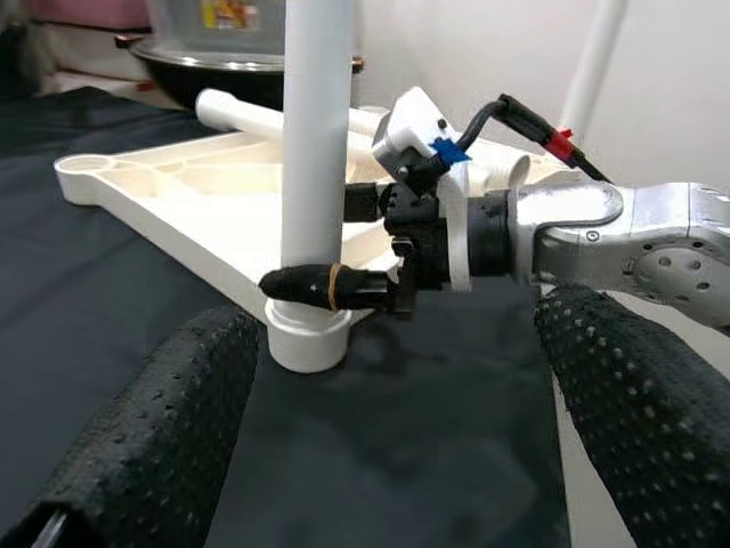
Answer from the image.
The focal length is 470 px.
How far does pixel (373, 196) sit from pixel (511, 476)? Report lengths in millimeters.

The direct distance between pixel (511, 476) and pixel (373, 196) works out to 195 millimeters.

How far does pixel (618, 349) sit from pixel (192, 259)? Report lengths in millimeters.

The direct distance between pixel (192, 259) and pixel (618, 349) works out to 358 millimeters.

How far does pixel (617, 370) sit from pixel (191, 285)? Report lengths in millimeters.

The direct distance between pixel (191, 285) and pixel (617, 370) works out to 354 millimeters.

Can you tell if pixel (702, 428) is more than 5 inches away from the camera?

Nope

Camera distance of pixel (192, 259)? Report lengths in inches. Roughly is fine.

From where the picture was taken, pixel (192, 259) is about 15 inches away.

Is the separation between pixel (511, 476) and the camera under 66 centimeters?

Yep

